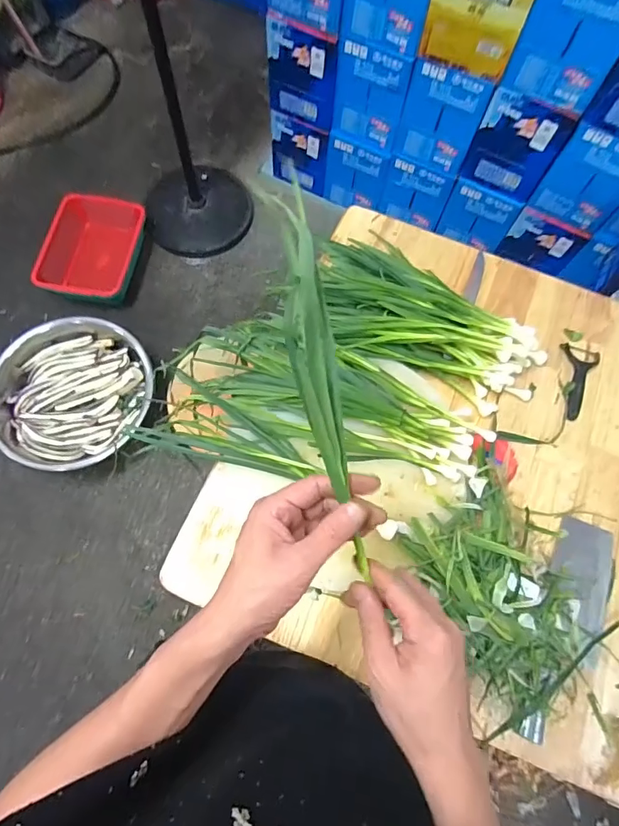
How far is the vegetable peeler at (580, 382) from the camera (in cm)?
78.9
